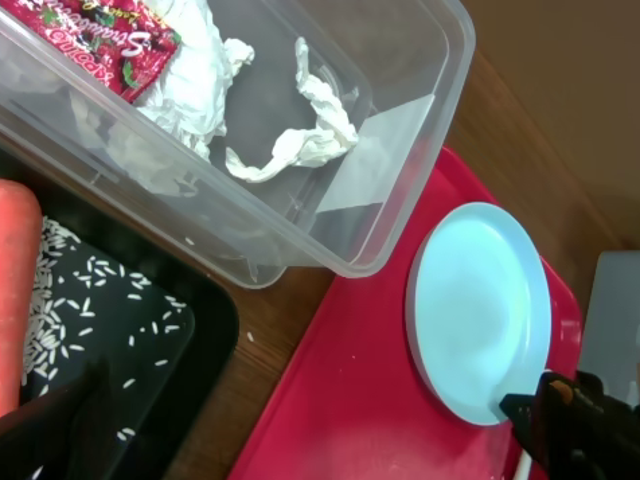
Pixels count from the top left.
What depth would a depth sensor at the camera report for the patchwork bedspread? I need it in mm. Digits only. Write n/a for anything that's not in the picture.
n/a
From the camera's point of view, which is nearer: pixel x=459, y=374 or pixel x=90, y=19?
pixel x=90, y=19
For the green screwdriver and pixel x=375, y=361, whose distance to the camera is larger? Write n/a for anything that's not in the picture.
n/a
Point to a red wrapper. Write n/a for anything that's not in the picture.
x=97, y=31
